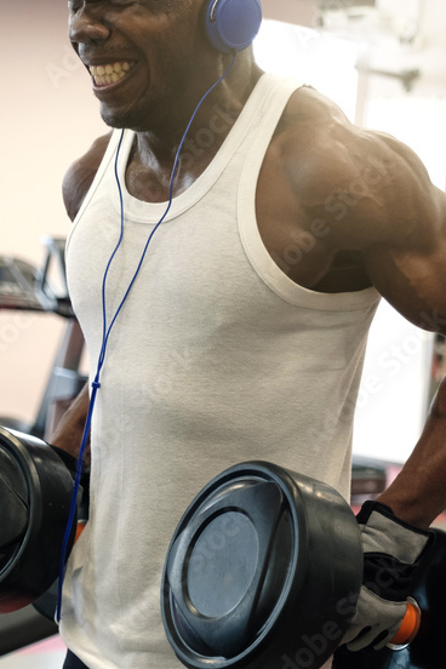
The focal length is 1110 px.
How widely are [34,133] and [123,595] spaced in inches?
292

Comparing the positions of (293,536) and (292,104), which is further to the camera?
(292,104)

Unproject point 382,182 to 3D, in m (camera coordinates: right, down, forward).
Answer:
(0.16, -0.15, 1.12)

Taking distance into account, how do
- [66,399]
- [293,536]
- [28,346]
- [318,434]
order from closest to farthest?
[293,536], [318,434], [66,399], [28,346]

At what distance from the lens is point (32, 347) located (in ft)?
27.2

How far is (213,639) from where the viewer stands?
0.98 metres

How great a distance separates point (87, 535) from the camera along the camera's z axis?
1.26m

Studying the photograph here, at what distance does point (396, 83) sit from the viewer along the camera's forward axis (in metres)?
6.86

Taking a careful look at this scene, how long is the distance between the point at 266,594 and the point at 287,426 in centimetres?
23

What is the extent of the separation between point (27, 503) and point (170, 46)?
1.71 ft

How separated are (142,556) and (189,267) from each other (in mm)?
310

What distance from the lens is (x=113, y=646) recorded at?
46.2 inches

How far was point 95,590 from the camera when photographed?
1.22 m

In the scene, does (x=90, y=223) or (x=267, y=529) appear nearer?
(x=267, y=529)

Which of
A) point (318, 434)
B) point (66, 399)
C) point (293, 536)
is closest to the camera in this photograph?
point (293, 536)

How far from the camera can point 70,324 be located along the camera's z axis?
586 centimetres

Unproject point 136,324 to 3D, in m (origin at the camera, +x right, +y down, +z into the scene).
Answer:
(-0.09, -0.01, 1.19)

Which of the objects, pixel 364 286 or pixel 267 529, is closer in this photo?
pixel 267 529

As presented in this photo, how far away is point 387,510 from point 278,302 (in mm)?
240

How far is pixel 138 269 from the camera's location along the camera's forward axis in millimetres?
1197

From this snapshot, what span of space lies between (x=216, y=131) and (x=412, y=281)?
27 cm

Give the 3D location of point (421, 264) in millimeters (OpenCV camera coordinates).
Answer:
(200, -70, 1130)

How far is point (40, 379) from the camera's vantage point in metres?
8.40
